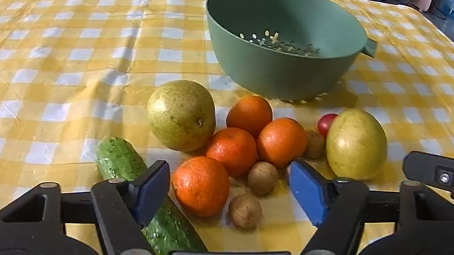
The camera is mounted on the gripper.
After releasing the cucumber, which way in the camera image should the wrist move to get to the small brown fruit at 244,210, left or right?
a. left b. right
b
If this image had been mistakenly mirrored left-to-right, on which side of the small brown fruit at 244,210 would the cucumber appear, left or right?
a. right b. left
a
